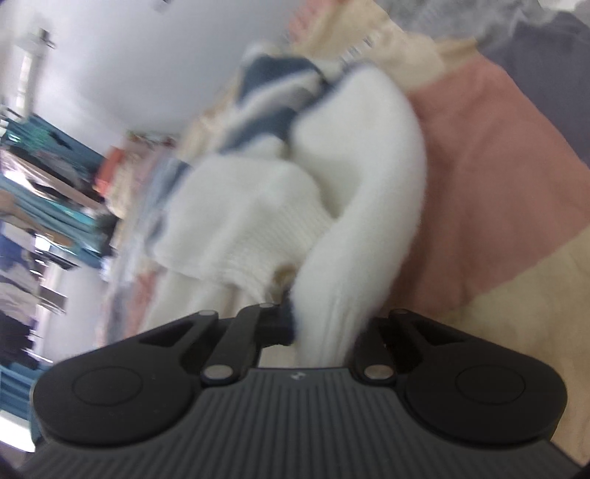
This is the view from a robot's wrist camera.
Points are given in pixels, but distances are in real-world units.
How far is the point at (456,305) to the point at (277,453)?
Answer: 11.9 cm
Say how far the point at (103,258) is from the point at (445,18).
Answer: 262.8 cm
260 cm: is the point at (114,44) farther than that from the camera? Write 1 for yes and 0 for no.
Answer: 0
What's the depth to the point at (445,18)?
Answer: 19.6 cm
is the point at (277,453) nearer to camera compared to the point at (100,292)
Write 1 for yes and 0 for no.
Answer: 1
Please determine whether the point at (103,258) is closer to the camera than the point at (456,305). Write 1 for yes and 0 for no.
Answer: 0
